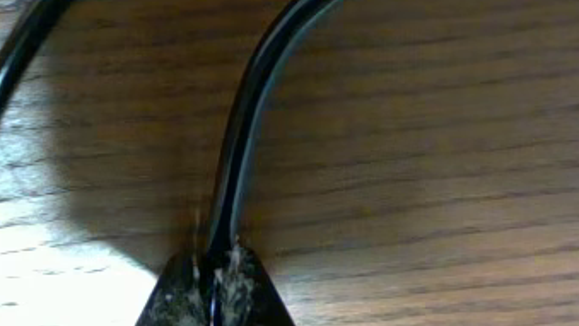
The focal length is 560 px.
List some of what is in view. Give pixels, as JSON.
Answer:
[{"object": "black cable", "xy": [245, 135]}]

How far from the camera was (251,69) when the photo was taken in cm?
8.2

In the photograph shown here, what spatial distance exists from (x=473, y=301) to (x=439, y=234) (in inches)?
0.64

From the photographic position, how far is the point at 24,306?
0.312 ft

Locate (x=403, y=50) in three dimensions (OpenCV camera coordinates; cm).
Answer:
(1.7, -1.7, 8.4)

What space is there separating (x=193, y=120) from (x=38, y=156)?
0.084 feet

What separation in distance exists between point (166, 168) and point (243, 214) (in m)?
0.01

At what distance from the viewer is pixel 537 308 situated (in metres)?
0.11

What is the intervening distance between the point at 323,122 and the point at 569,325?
2.48 inches

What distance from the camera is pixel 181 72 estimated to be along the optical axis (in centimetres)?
8.1

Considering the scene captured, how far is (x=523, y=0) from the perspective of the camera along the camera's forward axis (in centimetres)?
8.4

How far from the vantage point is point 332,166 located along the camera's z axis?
91 millimetres

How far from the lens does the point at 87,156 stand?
0.08m

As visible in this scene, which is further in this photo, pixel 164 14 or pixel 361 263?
pixel 361 263

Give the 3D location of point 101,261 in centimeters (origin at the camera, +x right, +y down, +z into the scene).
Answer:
(-3.2, 1.7, 9.3)

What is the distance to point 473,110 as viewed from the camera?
91mm

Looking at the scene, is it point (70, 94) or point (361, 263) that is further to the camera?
point (361, 263)
